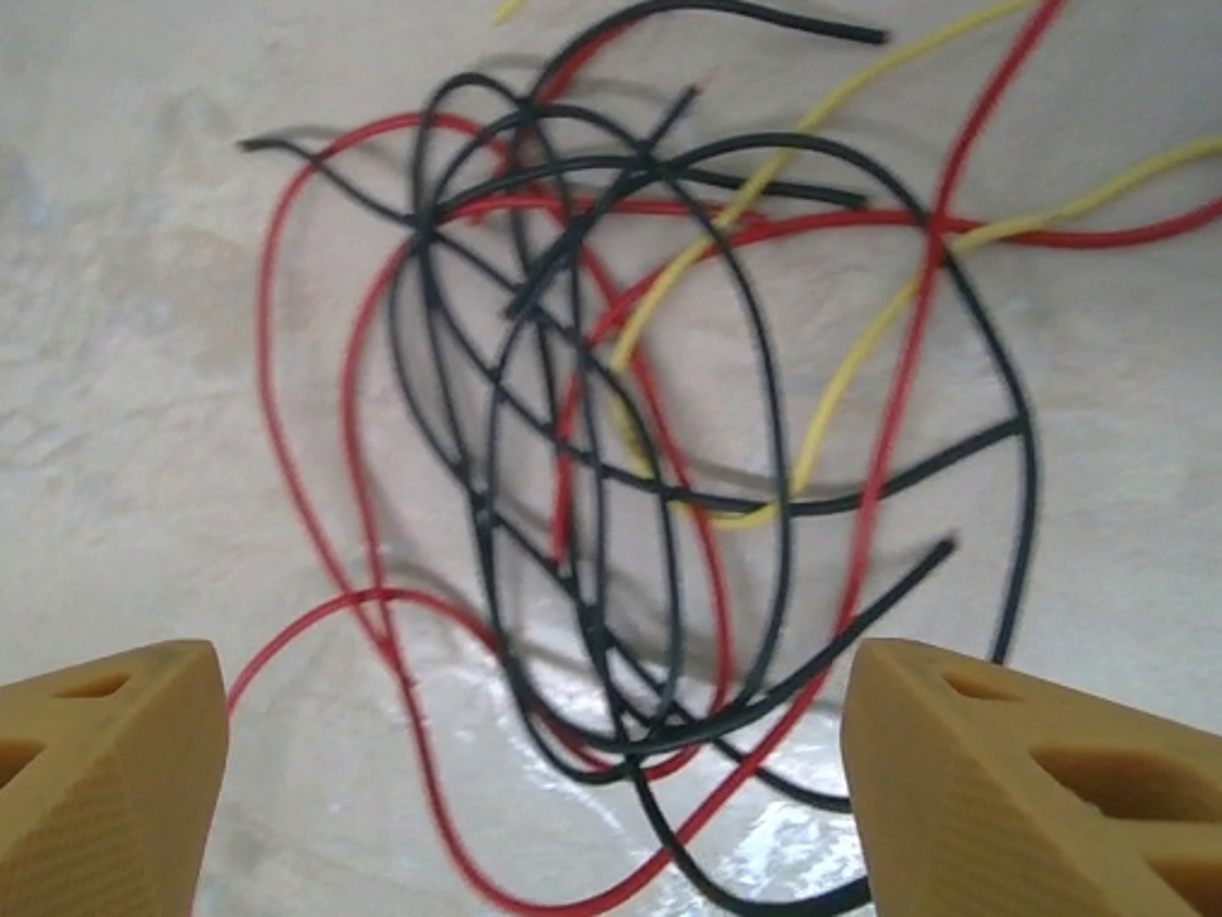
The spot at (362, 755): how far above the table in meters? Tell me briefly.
Its height is 0.000 metres.
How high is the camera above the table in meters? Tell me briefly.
The camera is at 0.222 metres.
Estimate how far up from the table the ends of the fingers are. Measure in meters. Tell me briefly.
The tips are 0.136 metres up.
